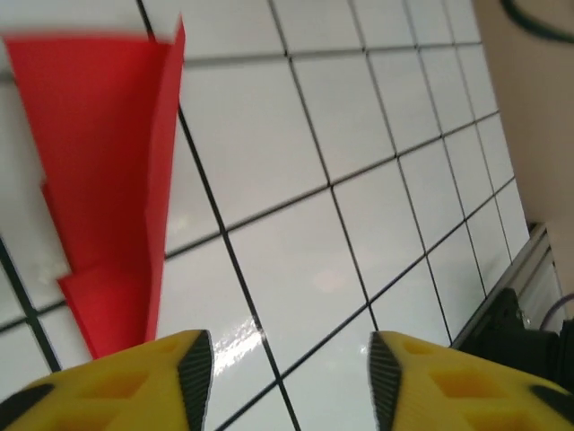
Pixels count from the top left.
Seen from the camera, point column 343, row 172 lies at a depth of 11 inches.
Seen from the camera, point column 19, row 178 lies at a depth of 6 inches.
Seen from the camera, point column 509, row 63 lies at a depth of 22 inches.
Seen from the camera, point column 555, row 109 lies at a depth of 21 inches.
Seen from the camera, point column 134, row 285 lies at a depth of 7 inches.
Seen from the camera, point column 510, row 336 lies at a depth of 15 inches.
